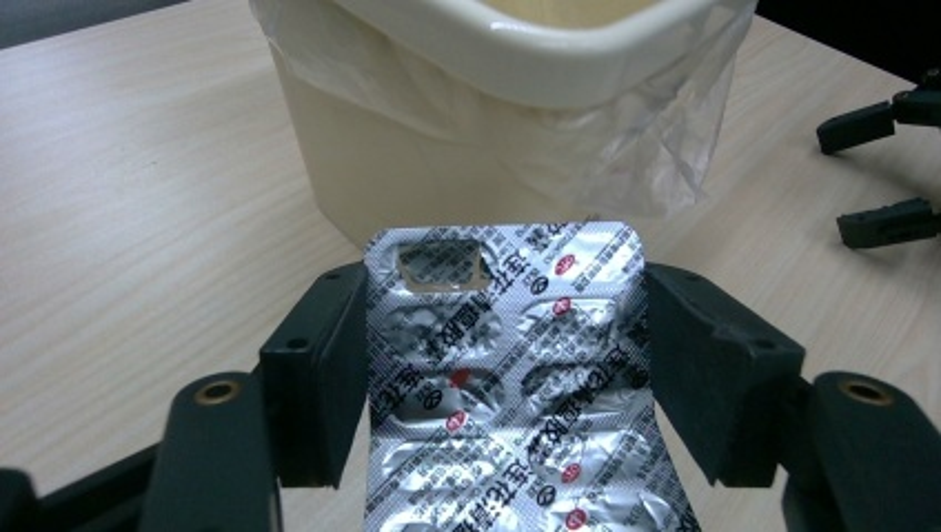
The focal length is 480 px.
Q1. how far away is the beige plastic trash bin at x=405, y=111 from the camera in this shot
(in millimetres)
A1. 145 mm.

